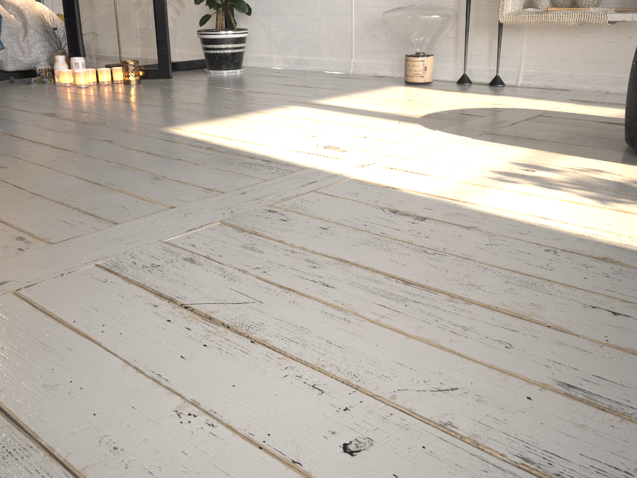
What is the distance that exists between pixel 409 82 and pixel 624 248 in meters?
2.55

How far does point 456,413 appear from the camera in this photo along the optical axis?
78 centimetres

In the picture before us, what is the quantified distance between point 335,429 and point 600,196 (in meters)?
1.12

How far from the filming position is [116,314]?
1.03 m

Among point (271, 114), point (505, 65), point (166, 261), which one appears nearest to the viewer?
point (166, 261)

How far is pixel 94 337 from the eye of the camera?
3.15 feet

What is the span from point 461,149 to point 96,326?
56.4 inches

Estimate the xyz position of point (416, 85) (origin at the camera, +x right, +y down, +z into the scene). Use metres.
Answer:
(0.56, -0.87, 3.62)

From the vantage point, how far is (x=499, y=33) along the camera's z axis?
346 cm

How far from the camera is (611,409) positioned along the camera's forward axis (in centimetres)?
79

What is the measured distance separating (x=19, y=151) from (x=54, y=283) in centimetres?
123

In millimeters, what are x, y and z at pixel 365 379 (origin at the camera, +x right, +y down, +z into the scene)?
(61, 182, 852)

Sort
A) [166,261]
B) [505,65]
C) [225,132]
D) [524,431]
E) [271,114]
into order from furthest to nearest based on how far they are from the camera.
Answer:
[505,65]
[271,114]
[225,132]
[166,261]
[524,431]

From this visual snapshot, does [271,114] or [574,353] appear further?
[271,114]

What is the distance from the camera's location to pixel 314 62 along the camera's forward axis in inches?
176

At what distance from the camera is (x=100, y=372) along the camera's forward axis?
0.87 meters

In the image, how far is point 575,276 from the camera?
1151mm

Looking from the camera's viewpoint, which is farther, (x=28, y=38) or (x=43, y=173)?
(x=28, y=38)

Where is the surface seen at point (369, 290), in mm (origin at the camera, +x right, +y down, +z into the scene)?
(86, 87, 1105)

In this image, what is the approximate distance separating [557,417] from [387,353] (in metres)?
0.23

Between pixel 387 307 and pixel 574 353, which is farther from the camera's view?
pixel 387 307

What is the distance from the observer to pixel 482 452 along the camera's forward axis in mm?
721

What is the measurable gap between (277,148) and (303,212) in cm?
70
